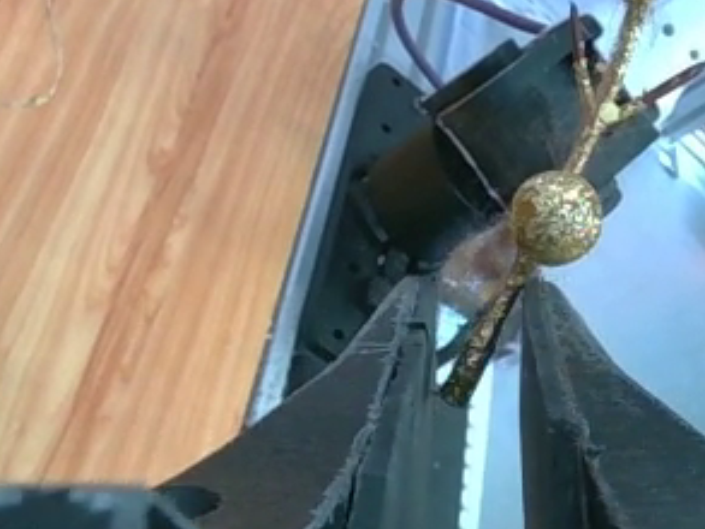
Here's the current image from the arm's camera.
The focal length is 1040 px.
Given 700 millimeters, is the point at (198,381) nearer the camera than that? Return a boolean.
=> True
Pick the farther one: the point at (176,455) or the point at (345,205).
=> The point at (345,205).
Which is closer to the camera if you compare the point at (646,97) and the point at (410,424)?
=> The point at (410,424).
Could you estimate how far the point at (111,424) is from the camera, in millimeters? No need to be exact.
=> Approx. 399 millimeters.
